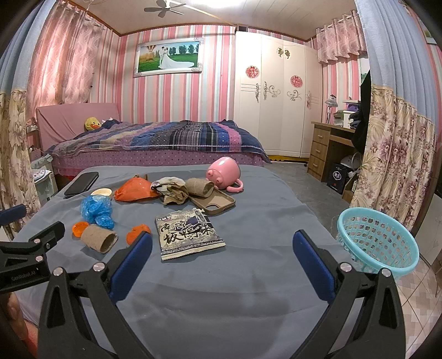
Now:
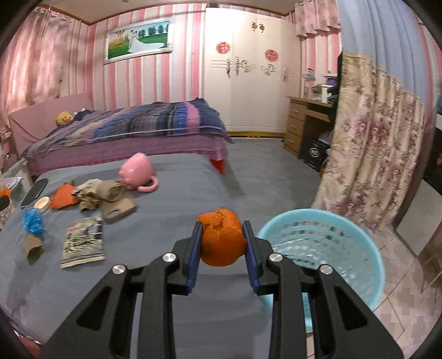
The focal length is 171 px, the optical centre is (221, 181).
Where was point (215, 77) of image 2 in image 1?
[245, 100]
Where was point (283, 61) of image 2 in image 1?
[306, 87]
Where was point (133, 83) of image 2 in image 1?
[163, 99]
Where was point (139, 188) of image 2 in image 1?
[228, 188]
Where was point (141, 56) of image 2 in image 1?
[171, 73]
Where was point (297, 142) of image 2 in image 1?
[321, 166]
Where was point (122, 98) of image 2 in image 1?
[151, 113]
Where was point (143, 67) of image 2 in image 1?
[173, 84]
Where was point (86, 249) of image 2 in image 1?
[202, 236]
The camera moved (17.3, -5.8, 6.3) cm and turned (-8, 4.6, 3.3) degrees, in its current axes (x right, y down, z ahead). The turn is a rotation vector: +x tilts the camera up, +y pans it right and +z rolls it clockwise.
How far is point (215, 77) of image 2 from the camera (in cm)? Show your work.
Match in image 1: (245, 100)
Lens distortion: too large to triangulate
Depth ~ 209.1 cm
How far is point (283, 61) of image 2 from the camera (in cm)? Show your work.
Match in image 1: (306, 87)
Lens distortion: too large to triangulate
Depth ~ 206.0 cm
